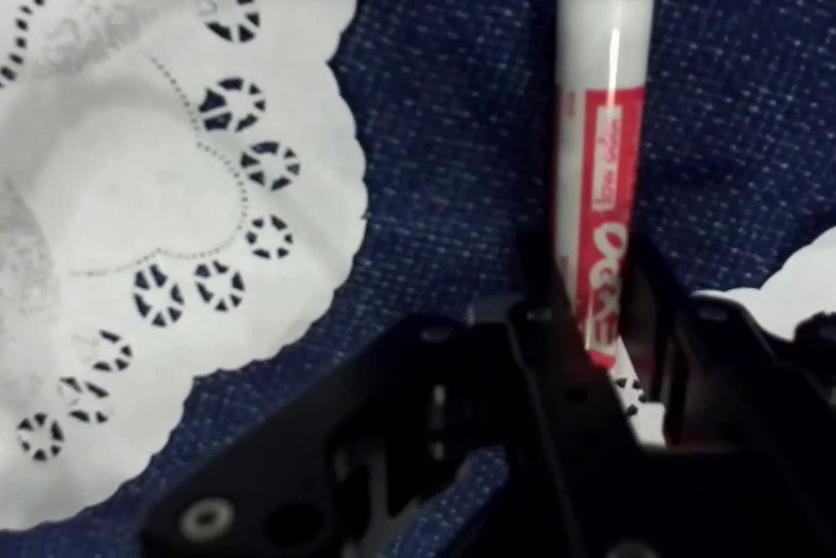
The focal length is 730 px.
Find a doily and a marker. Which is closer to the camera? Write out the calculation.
Doily: at (88, 202), depth ≈ 15.5 cm
Marker: at (604, 15), depth ≈ 13.4 cm
Depths: 13.4 < 15.5
Answer: marker
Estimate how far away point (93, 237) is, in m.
0.157
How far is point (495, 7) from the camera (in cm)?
14.5
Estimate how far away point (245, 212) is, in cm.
15.6
